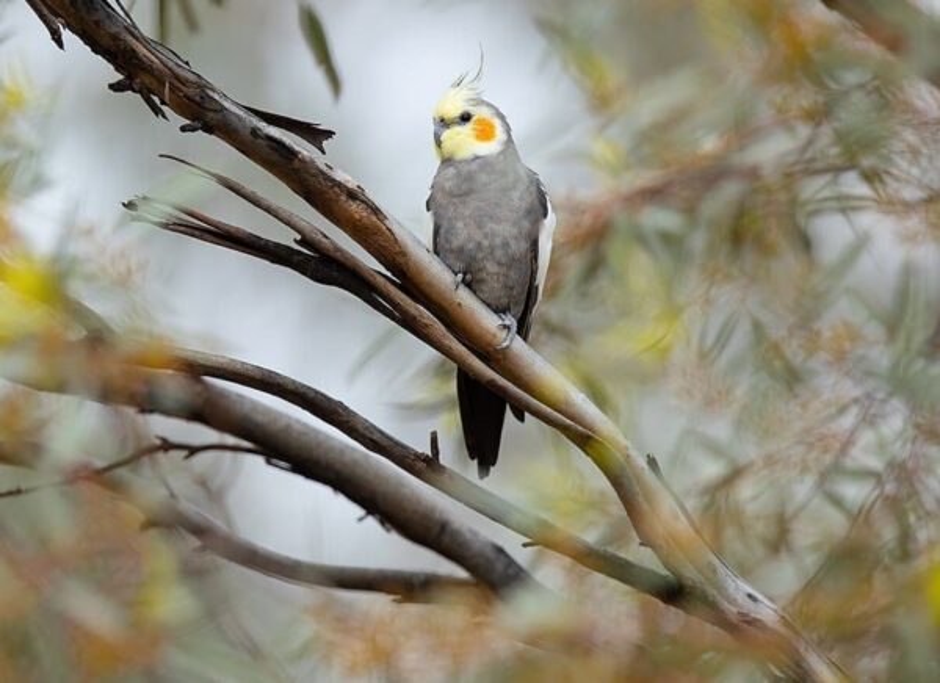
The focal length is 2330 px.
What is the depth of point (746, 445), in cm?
169.1
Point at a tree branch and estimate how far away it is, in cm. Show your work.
Location: (430, 470)
Edges: (176, 353), (683, 597)
Span in pixels = sqrt((683 - 176)^2 + (597 - 353)^2) = 563 px
Real span ≈ 34.2 cm
Depth = focal length * real span / span in pixels = 2330 * 34.2 / 563 = 141.5 cm
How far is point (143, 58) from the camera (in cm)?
130.6
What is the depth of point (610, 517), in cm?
170.1
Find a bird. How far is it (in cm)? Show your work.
Location: (486, 240)
Edges: (477, 71), (486, 475)
Span in pixels = sqrt((486 - 477)^2 + (475 - 71)^2) = 404 px
Real span ≈ 31.3 cm
Depth = focal length * real span / span in pixels = 2330 * 31.3 / 404 = 180.5 cm
